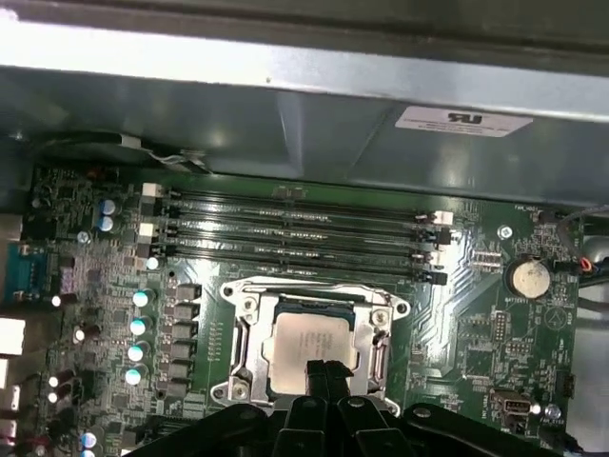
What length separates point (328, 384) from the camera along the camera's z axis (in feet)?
0.43

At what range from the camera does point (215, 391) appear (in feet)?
0.67

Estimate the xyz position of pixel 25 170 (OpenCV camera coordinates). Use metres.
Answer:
(-0.123, -0.027, 0.166)

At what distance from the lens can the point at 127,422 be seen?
0.20 m

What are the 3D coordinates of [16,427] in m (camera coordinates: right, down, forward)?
(-0.145, 0.099, 0.190)

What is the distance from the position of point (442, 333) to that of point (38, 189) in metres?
0.23

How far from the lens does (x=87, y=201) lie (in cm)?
20.6

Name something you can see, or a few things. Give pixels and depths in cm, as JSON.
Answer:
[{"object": "green circuit board", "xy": [115, 239], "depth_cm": 20.4}, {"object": "cpu", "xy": [309, 337], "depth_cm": 19.5}]

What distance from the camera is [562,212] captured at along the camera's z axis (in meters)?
0.20

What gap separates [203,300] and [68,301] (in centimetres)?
7.1

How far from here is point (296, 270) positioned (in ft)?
0.67

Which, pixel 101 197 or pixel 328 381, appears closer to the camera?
pixel 328 381

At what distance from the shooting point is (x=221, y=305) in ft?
0.67

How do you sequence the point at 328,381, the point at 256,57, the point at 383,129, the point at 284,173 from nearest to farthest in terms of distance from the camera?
the point at 256,57 → the point at 383,129 → the point at 328,381 → the point at 284,173

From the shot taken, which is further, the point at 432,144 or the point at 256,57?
the point at 432,144

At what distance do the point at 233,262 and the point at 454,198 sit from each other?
0.12m

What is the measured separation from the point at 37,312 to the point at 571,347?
280 millimetres

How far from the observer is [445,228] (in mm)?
188
